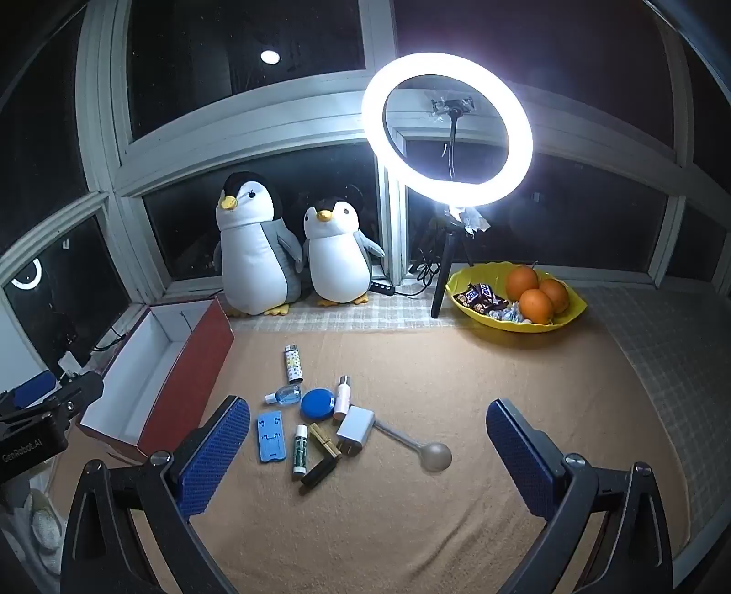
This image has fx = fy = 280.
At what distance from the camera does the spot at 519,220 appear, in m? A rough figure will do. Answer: 0.56 m.
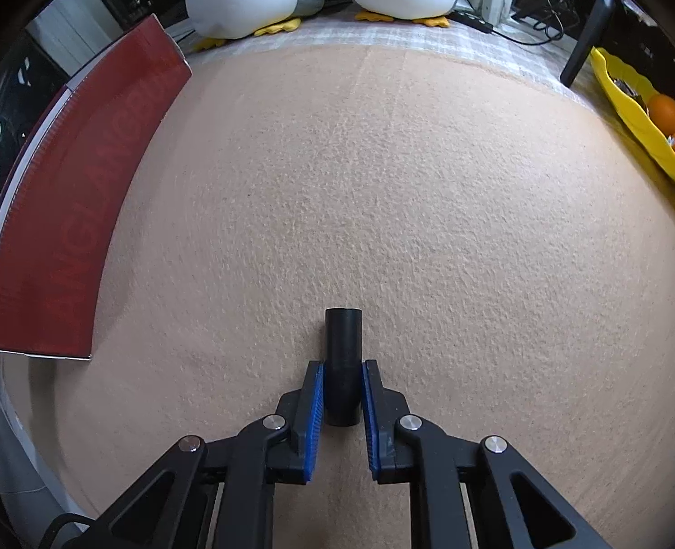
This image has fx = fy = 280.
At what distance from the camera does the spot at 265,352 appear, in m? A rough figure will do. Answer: 0.13 m.
